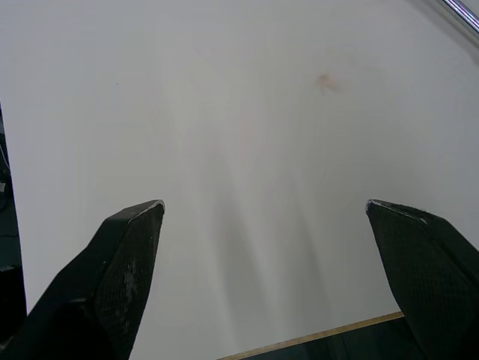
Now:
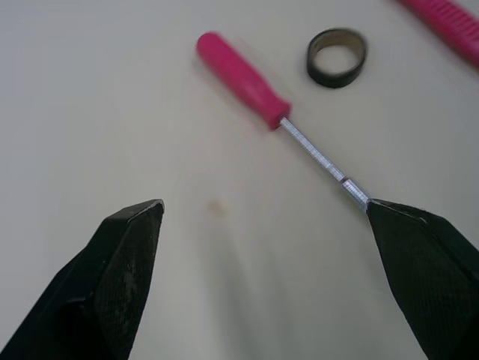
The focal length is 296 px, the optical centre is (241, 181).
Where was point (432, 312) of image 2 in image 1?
on the gripper
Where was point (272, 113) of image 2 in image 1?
out of view
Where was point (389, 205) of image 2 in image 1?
on the gripper
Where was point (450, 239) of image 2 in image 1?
on the gripper
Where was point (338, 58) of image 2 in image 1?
out of view
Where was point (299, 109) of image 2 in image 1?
out of view
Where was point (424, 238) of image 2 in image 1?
on the gripper
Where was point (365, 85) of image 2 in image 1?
out of view
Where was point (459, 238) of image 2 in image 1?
on the gripper
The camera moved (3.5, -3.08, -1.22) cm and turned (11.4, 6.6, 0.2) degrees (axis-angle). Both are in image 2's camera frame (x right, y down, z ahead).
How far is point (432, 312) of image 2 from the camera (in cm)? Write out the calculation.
Same point in image 1: it moves with the camera, so can't triangulate
Estimated depth ≈ 6.8 cm
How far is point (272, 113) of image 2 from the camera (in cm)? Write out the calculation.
Same point in image 1: out of view, so can't triangulate
Estimated depth ≈ 18.3 cm
